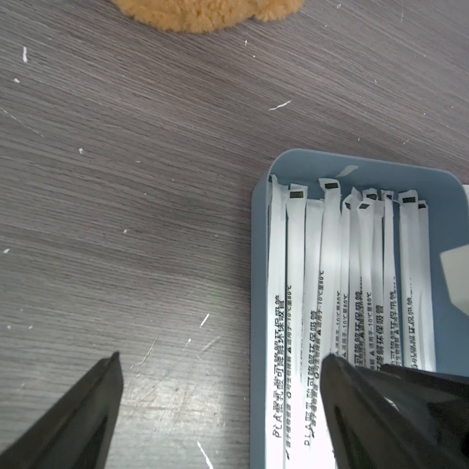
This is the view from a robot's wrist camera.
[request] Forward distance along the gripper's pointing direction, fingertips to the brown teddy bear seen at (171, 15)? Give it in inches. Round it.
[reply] 6
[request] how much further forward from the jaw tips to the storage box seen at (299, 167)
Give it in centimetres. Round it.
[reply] 13
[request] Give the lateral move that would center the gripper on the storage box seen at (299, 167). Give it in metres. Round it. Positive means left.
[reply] -0.06
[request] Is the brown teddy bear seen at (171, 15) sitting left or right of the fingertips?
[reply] left
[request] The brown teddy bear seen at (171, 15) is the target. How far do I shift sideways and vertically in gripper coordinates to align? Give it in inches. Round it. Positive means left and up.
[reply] (1, 5)
